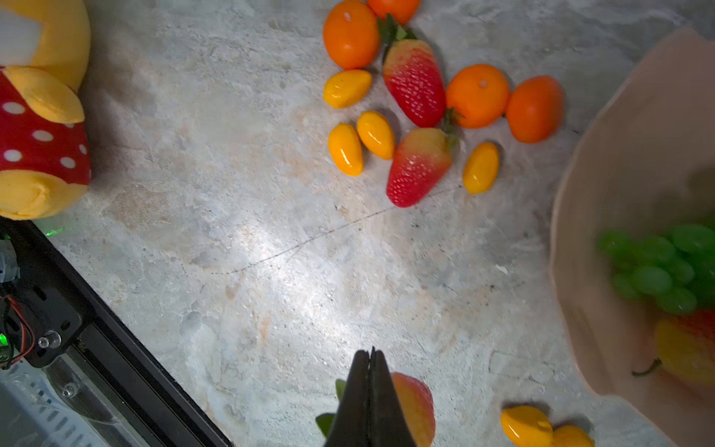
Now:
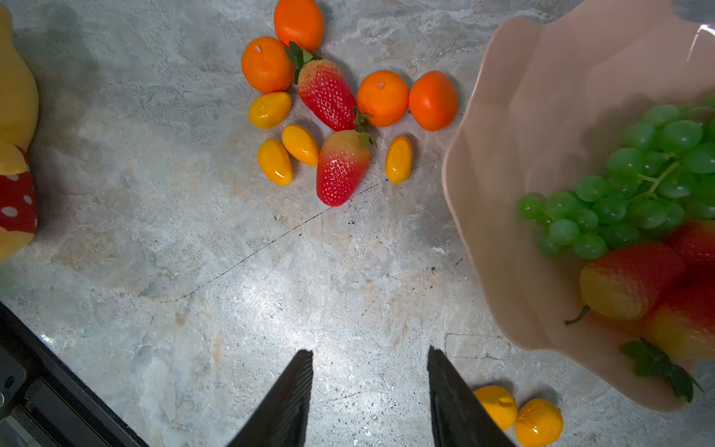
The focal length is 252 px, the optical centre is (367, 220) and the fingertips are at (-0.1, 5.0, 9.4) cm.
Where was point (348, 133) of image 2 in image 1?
[434, 132]
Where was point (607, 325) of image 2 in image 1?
[675, 382]
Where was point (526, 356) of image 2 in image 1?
[568, 385]
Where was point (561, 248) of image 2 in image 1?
[641, 295]
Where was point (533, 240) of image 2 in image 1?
[608, 277]
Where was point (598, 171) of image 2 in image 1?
[699, 218]
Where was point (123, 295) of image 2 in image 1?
[174, 260]
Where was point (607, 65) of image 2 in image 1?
out of view
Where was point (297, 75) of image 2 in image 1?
[386, 54]
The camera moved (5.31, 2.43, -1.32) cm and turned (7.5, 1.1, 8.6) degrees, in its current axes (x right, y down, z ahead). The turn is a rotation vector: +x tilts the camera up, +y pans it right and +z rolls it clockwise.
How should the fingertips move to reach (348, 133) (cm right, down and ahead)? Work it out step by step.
Match in image 1: (434, 132)
Lens distortion: small
Without the rotation = (434, 132) rotated by (-7.5, -1.1, -8.6) degrees = (416, 160)
Shift in x = 416 − 348 = 68 px
Pixels from centre = 416 − 367 = 49 px
Depth = (focal length × move right − pixels from centre × move ahead) ÷ shift = (252 × 5.31 − 49 × (-1.32)) ÷ 68 = (1338.12 − (-64.68)) ÷ 68 = 1402.8 ÷ 68 = 20.6 cm
Right of the camera ≈ -1.5 cm
Down from the camera ≈ -6.7 cm
Offset = (right, down, depth) − fingertips = (-1.5, -6.7, 20.6) − (-0.1, 5.0, 9.4) = (-1.4, -11.7, 11.2) cm
If I closed now, would that point be between the fingertips? no
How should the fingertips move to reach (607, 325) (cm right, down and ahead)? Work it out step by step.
Match in image 1: (675, 382)
Lens distortion: small
Without the rotation = (675, 382) rotated by (-7.5, -1.1, -8.6) degrees = (713, 375)
Shift in x = 713 − 607 = 106 px
Pixels from centre = 713 − 367 = 346 px
Depth = (focal length × move right − pixels from centre × move ahead) ÷ shift = (252 × 5.31 − 346 × (-1.32)) ÷ 106 = (1338.12 − (-456.72)) ÷ 106 = 1794.84 ÷ 106 = 16.9 cm
Right of the camera ≈ 16.1 cm
Down from the camera ≈ 6.7 cm
Offset = (right, down, depth) − fingertips = (16.1, 6.7, 16.9) − (-0.1, 5.0, 9.4) = (16.2, 1.7, 7.5) cm
If I closed now, would that point be between the fingertips? no
